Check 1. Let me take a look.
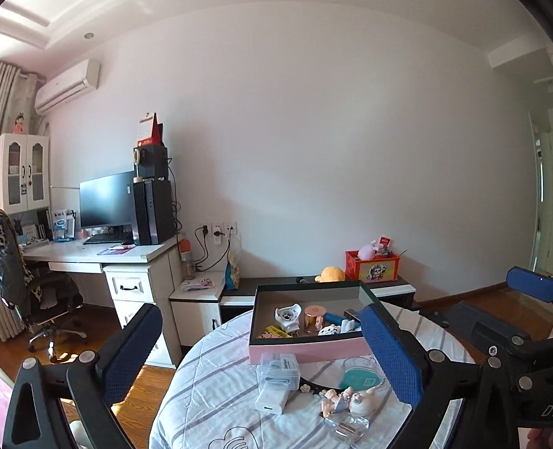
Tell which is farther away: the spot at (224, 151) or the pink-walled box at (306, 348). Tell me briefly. The more distant is the spot at (224, 151).
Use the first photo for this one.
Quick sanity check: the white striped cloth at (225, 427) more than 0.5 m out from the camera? no
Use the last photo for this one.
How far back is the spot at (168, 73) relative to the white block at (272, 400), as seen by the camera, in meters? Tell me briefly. It's 1.13 m deeper.
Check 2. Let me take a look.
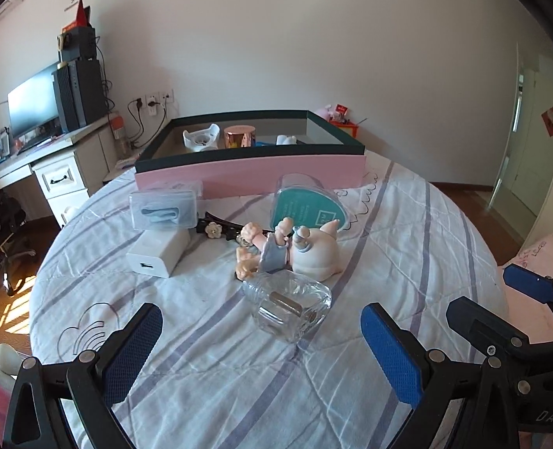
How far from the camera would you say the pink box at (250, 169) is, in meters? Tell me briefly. About 0.26 m.
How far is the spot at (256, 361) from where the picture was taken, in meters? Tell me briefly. 0.12 m or so.
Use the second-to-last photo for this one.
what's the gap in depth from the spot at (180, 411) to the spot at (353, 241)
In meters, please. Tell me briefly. About 1.34 m further away.
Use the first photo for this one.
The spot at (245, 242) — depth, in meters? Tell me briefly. About 1.57 m from the camera.
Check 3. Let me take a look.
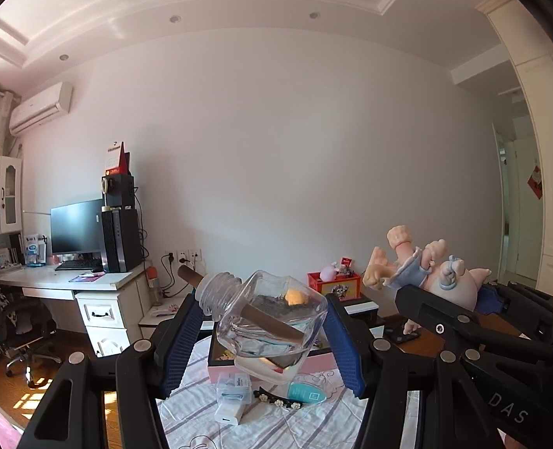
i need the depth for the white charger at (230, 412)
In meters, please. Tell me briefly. It's about 0.29 m away.
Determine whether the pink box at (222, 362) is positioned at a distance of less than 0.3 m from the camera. no
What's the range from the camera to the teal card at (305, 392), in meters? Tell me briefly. Roughly 0.33 m.
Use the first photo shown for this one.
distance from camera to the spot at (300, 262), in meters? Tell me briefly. Around 1.60 m.
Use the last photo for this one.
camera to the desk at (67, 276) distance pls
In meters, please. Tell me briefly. It's about 1.06 m away.
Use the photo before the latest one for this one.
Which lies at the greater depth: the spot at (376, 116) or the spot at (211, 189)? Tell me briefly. The spot at (376, 116) is the farther one.
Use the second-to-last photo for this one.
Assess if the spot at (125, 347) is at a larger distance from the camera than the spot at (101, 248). no
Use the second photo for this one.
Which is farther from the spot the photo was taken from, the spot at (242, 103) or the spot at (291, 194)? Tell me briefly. The spot at (242, 103) sits farther back.
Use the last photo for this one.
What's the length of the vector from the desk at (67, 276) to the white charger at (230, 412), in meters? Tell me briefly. roughly 1.46 m
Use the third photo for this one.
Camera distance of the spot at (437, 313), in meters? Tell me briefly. Depth: 0.09 m.
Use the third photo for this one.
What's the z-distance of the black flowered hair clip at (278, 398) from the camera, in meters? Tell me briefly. Its depth is about 0.34 m.
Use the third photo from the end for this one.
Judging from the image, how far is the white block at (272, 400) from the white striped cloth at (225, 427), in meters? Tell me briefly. 0.08 m or so.
